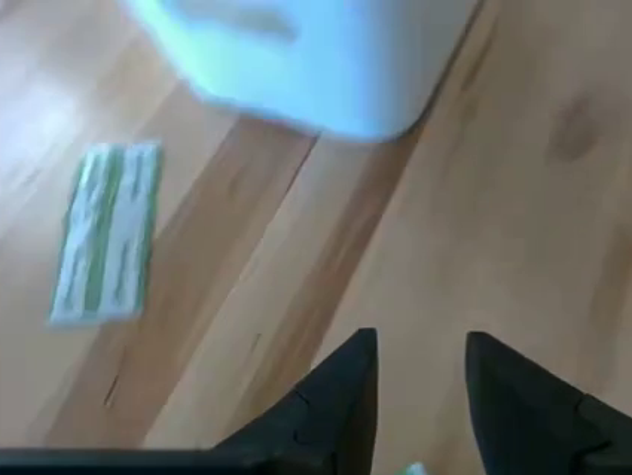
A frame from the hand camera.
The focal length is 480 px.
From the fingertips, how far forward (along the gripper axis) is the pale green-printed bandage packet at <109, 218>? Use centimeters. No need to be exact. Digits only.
11
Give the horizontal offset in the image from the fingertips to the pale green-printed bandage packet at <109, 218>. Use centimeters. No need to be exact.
13 left
